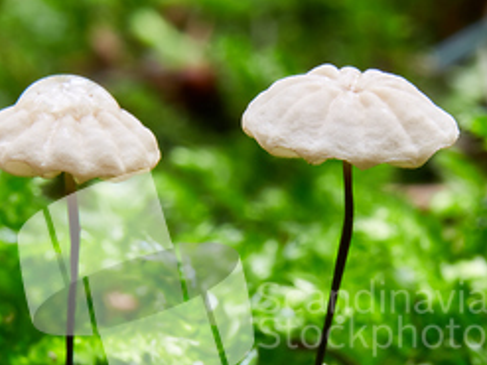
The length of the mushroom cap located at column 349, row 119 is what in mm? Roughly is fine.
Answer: 13 mm
